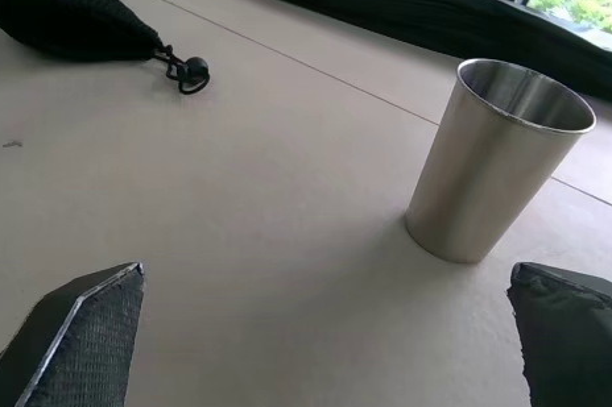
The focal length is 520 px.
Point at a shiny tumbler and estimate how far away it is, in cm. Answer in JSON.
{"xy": [497, 157], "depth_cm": 20.2}
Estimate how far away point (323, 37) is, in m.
0.424
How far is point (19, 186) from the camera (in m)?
0.215
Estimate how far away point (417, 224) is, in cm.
24.4
